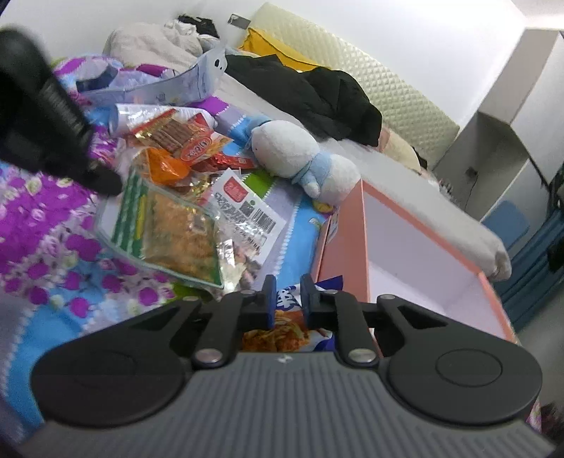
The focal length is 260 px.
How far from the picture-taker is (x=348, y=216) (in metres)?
0.339

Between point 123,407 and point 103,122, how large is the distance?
0.461 meters

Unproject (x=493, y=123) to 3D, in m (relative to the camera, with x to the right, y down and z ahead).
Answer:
(1.616, -0.739, 1.472)

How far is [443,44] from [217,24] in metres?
1.786

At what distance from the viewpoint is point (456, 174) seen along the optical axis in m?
1.861

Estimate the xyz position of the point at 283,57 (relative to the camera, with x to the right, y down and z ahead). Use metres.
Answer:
(-0.019, -1.073, 1.515)

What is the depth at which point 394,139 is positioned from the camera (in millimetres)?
1155

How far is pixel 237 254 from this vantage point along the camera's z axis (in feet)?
0.981

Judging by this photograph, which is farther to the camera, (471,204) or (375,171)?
(471,204)

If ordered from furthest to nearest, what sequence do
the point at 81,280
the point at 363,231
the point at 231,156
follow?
the point at 231,156 → the point at 363,231 → the point at 81,280

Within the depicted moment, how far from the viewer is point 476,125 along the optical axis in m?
1.625

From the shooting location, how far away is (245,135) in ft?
1.745

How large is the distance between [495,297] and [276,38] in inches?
75.15

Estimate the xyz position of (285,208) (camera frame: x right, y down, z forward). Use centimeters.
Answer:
(-0.1, -1.7, 45.2)

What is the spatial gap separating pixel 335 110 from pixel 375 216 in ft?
1.925

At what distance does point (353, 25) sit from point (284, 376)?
6.917ft

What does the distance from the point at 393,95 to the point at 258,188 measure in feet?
5.537

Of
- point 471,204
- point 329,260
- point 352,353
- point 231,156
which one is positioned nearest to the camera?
point 352,353

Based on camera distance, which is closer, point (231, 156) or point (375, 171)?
point (231, 156)

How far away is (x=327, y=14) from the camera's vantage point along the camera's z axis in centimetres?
148.3

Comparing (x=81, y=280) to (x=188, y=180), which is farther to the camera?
(x=188, y=180)

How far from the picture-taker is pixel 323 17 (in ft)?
4.920

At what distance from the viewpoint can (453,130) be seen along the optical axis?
169.3 cm
